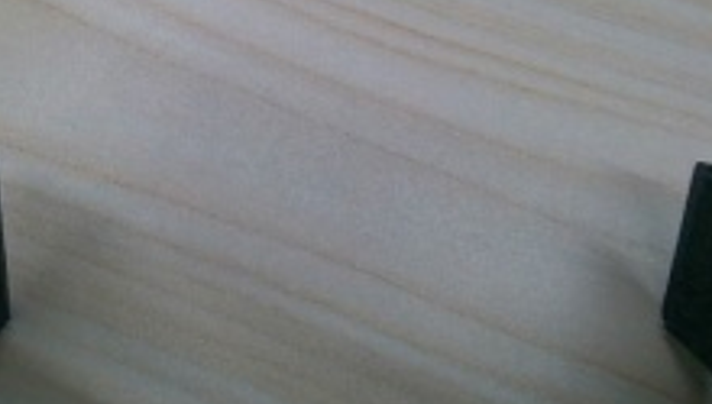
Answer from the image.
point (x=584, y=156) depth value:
11.7 cm
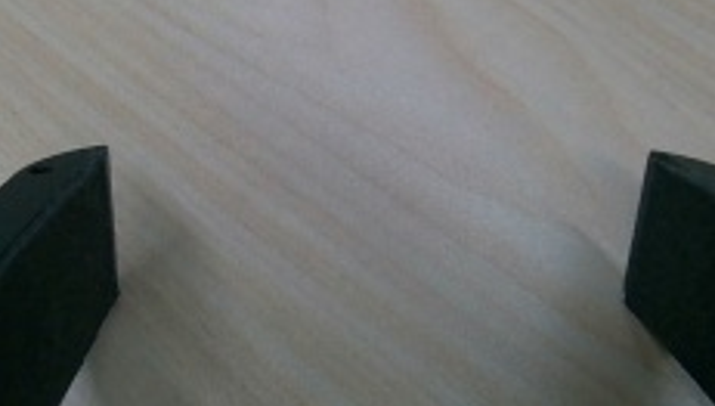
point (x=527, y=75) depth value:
12.4 cm
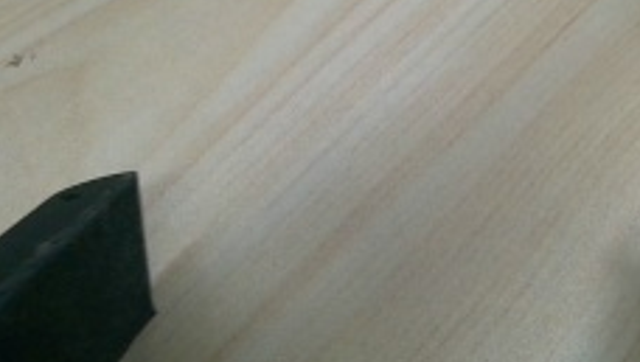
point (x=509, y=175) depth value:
10.8 cm
